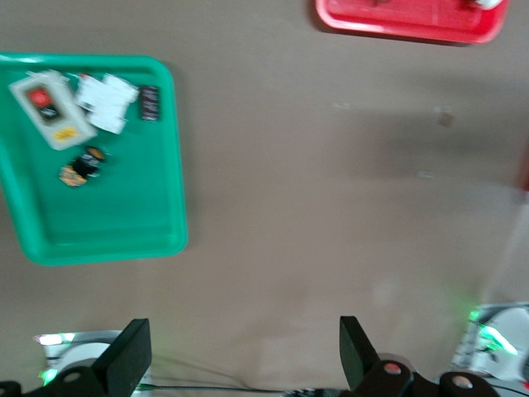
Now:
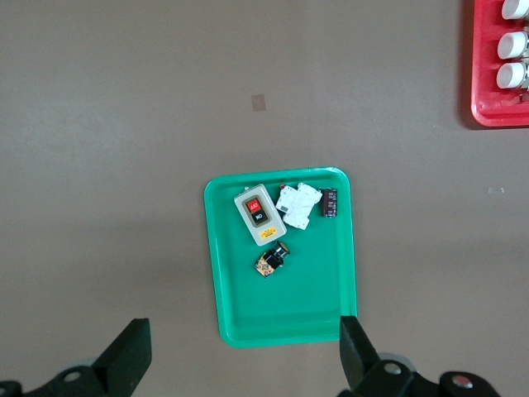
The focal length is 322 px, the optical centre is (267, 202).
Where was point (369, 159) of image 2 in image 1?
[200, 53]
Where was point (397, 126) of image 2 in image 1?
[235, 14]
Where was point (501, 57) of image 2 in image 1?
out of view
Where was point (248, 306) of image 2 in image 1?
[61, 221]
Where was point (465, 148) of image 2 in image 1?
[312, 53]
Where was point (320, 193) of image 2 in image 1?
[135, 90]
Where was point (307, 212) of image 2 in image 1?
[116, 112]
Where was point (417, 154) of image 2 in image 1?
[258, 53]
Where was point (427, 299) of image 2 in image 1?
[264, 216]
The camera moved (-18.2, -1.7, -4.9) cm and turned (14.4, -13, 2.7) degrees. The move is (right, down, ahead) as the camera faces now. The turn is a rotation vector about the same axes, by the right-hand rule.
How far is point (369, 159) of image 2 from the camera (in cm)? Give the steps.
Match in image 1: (200, 53)
Lens distortion: small
With the camera's turn undone = (200, 53) rotated by (-14.4, 13, -2.7) degrees = (272, 146)
Disparity in x = 272 - 369 = -97 px
Pixels from centre = 272 - 267 = 5 px
Depth = (focal length * move right - pixels from centre * move ahead) / disparity = (322 * (-18.2) - 5 * (-4.9)) / (-97) = (-5860.4 - (-24.5)) / (-97) = -5835.9 / (-97) = 60.2 cm
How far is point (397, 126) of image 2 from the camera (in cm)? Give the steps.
Match in image 1: (235, 14)
Lens distortion: small
With the camera's turn undone = (235, 14) rotated by (-14.4, 13, -2.7) degrees = (302, 110)
Disparity in x = 302 - 397 = -95 px
Pixels from centre = 302 - 267 = 35 px
Depth = (focal length * move right - pixels from centre * move ahead) / disparity = (322 * (-18.2) - 35 * (-4.9)) / (-95) = (-5860.4 - (-171.5)) / (-95) = -5688.9 / (-95) = 59.9 cm
